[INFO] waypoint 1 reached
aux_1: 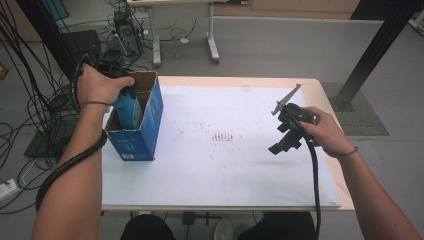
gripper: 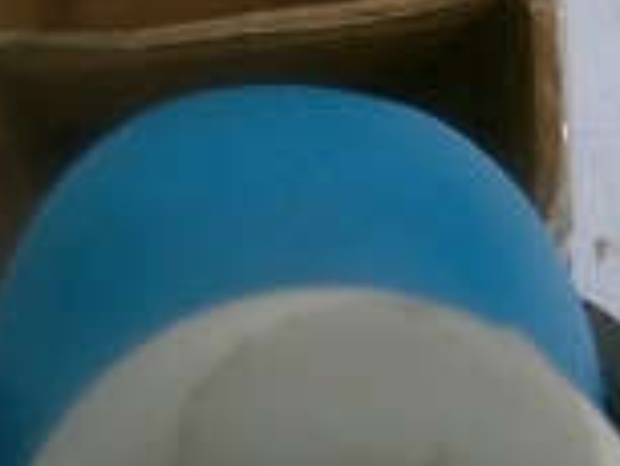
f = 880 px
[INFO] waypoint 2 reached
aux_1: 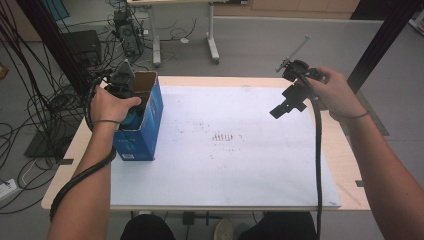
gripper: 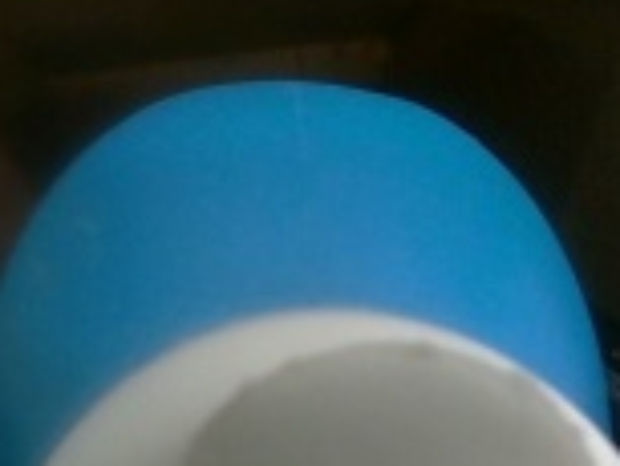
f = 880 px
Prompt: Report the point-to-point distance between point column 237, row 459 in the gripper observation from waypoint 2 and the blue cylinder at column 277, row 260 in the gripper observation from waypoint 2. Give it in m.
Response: 0.017

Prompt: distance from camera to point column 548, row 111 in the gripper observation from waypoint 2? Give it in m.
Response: 0.127

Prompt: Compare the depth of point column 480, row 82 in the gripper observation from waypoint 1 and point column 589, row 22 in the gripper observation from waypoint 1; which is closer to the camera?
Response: point column 480, row 82 in the gripper observation from waypoint 1

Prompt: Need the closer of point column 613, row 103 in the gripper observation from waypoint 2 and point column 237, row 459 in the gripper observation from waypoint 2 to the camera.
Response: point column 237, row 459 in the gripper observation from waypoint 2

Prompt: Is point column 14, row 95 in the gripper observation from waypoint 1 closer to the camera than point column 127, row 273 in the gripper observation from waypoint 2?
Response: nope

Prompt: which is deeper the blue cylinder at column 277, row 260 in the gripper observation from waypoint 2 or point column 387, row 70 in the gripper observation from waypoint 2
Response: point column 387, row 70 in the gripper observation from waypoint 2

